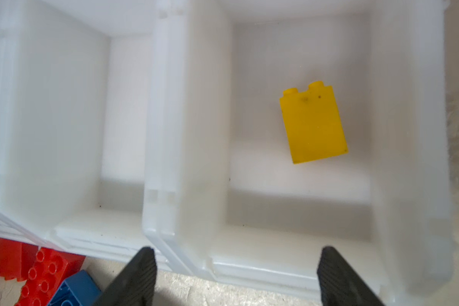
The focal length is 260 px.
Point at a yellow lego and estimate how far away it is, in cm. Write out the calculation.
Pixel: (311, 117)
Edges: (305, 91), (321, 158)
Size in pixels = √((321 - 305)² + (158 - 91)²) = 69 px
Actual size ≈ 3.8 cm
Depth = focal length · actual size / size in pixels = 260 · 3.8 / 69 = 14.3 cm
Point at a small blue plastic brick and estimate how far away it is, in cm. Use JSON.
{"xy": [77, 292], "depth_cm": 20.6}
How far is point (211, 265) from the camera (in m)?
0.150
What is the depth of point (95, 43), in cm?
22.2
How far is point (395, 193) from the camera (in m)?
0.129
